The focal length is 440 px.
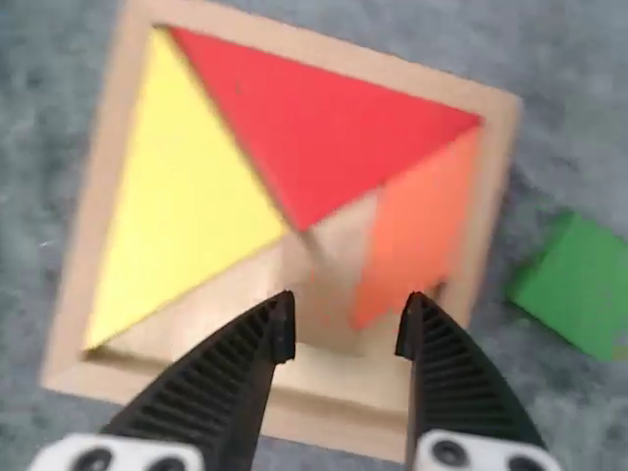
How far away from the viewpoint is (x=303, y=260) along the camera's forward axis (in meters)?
0.143

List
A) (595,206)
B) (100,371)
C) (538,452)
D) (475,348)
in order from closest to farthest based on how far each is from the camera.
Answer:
(538,452)
(475,348)
(100,371)
(595,206)

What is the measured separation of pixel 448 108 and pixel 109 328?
0.126 metres

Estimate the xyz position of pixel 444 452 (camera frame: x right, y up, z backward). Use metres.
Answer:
(0.020, -0.036, -0.074)

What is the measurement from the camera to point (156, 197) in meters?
0.134

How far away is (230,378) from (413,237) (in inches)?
2.99

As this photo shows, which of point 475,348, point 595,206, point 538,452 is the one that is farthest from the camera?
point 595,206

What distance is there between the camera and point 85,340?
13.3cm

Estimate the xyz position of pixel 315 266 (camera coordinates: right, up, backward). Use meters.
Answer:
(-0.003, -0.010, -0.144)

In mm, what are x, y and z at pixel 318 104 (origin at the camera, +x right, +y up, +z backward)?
(-2, 41, -138)

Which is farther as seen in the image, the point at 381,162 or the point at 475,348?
the point at 381,162

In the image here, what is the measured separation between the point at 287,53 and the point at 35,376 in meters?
0.128

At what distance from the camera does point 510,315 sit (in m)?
0.154

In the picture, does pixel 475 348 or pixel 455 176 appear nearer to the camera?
pixel 475 348

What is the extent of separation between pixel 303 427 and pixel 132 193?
8.9cm

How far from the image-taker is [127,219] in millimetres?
133

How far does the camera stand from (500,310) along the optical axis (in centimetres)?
15.4

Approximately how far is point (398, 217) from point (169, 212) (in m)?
0.071

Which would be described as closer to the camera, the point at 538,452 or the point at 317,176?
the point at 538,452

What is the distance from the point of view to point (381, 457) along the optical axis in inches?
5.60

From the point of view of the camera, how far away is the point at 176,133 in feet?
0.439

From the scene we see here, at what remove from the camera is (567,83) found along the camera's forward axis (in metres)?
0.155

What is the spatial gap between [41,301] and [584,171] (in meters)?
0.185
